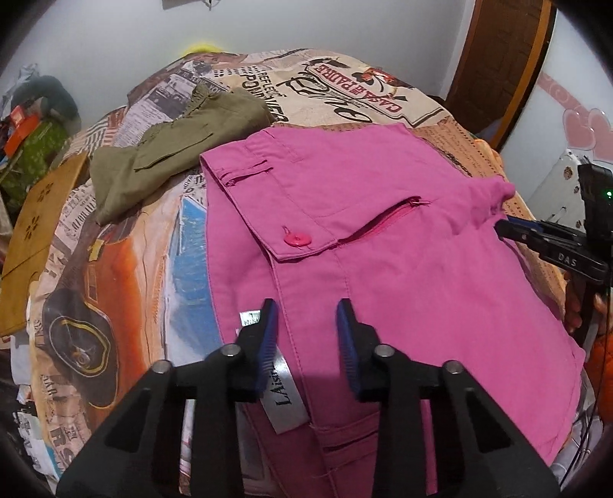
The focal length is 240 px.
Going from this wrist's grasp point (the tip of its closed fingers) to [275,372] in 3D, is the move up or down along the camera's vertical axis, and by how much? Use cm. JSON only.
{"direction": "down", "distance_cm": 2.6}

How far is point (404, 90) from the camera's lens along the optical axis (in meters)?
0.423

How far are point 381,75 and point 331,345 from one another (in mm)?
598

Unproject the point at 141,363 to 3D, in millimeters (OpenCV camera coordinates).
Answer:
(-117, 82, 119)

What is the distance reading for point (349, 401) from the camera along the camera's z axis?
0.311 ft

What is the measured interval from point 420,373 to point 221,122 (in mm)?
333

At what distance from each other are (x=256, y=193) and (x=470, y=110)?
2304 millimetres

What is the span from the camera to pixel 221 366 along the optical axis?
69mm

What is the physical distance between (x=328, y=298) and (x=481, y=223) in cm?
18.4

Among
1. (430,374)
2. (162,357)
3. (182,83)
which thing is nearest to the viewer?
(430,374)

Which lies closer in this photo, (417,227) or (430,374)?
(430,374)

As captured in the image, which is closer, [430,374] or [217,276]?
[430,374]

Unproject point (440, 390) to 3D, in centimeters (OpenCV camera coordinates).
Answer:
(4.6, 5.0, 6.0)

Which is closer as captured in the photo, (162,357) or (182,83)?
(162,357)

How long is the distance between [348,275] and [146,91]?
707mm

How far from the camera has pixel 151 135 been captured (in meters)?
0.295

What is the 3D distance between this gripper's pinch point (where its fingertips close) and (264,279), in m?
0.031

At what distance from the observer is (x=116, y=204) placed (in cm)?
23.3

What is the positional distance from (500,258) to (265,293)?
208mm

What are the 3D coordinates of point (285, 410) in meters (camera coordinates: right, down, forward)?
(-0.011, 0.077, 0.091)

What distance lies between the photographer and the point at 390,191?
184mm

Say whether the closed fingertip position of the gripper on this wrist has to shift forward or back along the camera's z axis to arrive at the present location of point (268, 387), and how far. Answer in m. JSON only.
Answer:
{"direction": "back", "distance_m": 0.034}

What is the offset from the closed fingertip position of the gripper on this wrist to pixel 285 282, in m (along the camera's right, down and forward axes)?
(-0.013, -0.014, 0.001)

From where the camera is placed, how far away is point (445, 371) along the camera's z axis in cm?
6.4

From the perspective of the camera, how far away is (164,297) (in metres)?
0.139

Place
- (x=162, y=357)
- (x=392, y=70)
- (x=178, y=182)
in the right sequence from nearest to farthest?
1. (x=162, y=357)
2. (x=178, y=182)
3. (x=392, y=70)

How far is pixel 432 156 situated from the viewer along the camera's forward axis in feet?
0.929
